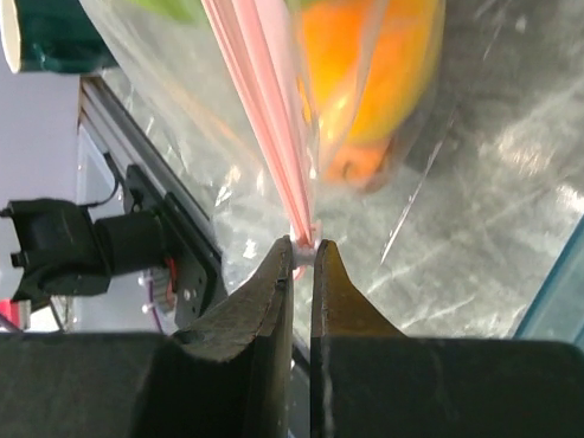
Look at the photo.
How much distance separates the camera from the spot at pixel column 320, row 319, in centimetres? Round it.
9

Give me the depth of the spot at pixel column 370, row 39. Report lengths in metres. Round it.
0.15

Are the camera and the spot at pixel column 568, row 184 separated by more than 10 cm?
Yes.

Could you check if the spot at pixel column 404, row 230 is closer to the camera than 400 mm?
Yes.

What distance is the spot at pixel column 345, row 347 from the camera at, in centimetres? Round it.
3

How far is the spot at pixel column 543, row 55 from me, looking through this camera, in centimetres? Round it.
18

